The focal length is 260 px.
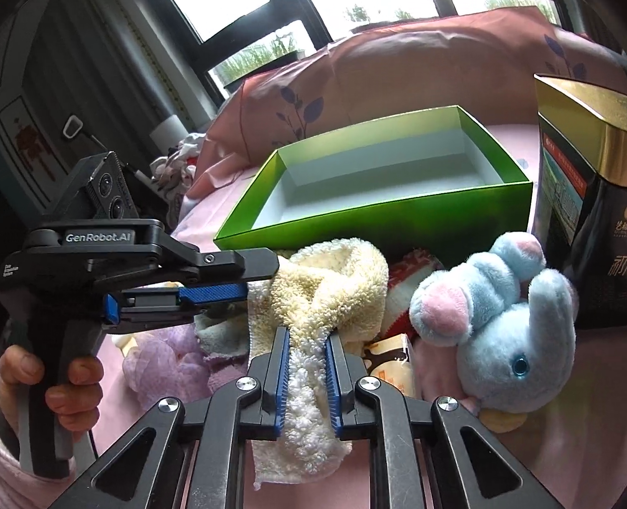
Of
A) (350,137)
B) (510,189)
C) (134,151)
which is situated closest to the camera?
(510,189)

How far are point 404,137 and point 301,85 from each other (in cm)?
30.2

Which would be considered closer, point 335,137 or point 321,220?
point 321,220

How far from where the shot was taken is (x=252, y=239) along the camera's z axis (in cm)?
21.4

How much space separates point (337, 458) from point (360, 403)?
0.142ft

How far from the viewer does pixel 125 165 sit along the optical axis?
3.317ft

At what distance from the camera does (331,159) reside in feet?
1.156

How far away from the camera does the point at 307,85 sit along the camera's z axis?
1.516 feet

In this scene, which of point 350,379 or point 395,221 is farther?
point 395,221

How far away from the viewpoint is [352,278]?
0.140 m

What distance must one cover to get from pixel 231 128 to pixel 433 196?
57.9cm

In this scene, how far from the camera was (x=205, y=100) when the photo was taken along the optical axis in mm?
1117

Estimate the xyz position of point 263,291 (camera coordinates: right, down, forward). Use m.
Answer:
(-0.029, 0.021, 0.146)

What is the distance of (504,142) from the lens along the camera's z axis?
275 mm

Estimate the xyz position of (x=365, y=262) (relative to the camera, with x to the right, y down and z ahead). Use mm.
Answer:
(30, 5, 148)

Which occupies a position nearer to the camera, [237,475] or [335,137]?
[237,475]

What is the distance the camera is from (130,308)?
5.25 inches

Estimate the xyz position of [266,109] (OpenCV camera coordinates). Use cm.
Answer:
(-10.5, -33.8, 52.3)

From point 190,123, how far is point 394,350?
146.8 cm

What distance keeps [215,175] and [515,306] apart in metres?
0.606

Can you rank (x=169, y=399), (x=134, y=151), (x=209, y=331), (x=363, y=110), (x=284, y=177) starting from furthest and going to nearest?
(x=134, y=151), (x=363, y=110), (x=284, y=177), (x=209, y=331), (x=169, y=399)

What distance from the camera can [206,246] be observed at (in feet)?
1.269

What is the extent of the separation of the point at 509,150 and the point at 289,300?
0.351 m
